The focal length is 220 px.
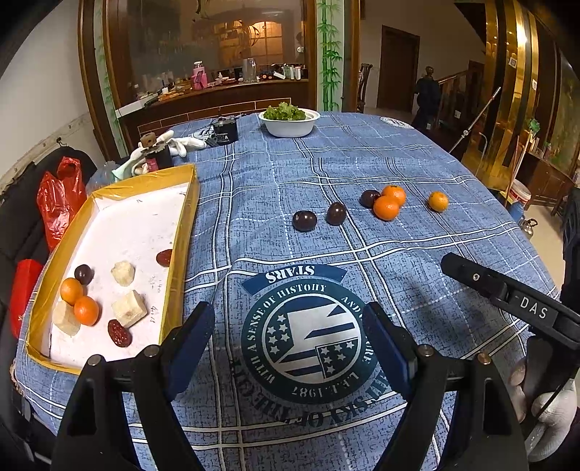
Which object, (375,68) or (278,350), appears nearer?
(278,350)

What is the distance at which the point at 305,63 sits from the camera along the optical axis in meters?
0.96

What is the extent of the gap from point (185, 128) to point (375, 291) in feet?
2.42

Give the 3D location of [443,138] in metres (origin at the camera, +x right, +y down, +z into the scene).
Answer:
(2.042, -1.398, 2.188)

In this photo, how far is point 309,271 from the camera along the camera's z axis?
0.22 metres

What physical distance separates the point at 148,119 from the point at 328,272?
1.42 metres

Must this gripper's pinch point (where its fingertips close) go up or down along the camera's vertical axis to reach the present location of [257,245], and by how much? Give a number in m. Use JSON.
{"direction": "up", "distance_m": 0.034}

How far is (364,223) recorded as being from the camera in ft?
0.89

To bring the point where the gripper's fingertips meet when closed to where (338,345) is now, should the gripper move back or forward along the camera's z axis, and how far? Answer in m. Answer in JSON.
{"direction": "forward", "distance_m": 0.039}

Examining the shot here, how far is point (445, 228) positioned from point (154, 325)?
38.1 cm

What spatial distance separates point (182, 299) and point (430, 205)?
0.36 metres

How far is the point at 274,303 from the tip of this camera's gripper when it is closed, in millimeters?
73

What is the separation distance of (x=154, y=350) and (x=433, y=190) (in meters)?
0.43

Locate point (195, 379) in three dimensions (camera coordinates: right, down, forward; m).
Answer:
(-0.074, 0.107, 0.141)

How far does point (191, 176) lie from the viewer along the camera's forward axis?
295 millimetres

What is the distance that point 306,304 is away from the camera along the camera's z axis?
0.650 feet

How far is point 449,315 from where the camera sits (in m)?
0.18

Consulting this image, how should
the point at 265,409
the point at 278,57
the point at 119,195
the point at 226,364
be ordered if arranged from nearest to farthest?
the point at 265,409 → the point at 226,364 → the point at 119,195 → the point at 278,57

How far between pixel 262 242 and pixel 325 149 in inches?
11.56

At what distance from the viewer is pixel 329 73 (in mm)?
1072

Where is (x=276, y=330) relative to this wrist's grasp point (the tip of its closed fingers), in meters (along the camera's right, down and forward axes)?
(-0.011, 0.040, 0.050)

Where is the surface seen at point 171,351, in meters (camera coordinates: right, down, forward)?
(-0.044, 0.040, 0.069)

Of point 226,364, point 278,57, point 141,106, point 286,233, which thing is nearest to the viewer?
point 226,364

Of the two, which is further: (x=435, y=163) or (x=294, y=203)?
(x=435, y=163)

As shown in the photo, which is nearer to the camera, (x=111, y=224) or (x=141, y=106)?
(x=111, y=224)

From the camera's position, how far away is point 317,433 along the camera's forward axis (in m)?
0.12

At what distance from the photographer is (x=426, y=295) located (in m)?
0.20
